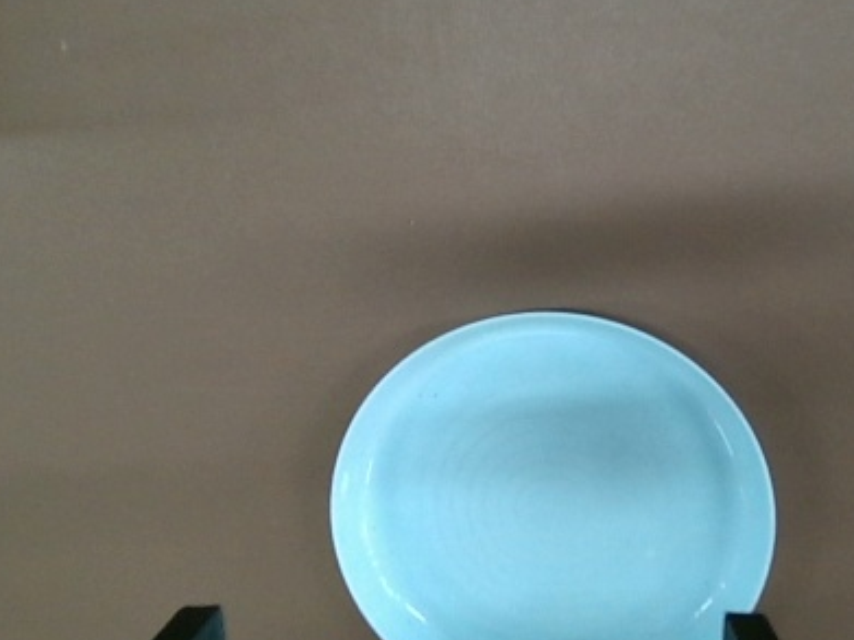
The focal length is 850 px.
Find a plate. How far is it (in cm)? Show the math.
Pixel: (555, 503)
Opposite edges: (333, 515), (774, 515)
Apparent span = 774 - 333 = 441 px
Actual span: about 18.8 cm
Distance from the camera = focal length * actual span / apparent span = 850 * 18.8 / 441 = 36.2 cm
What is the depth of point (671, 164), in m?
0.327
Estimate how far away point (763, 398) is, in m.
0.346
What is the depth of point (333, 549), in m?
0.381
